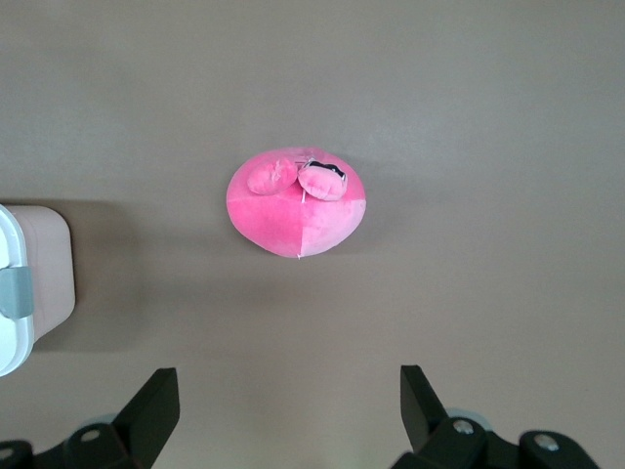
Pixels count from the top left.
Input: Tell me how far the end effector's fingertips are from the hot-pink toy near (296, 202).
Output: approximately 294 millimeters
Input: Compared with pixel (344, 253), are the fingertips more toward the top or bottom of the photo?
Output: bottom
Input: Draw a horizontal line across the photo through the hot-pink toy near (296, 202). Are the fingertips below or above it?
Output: below
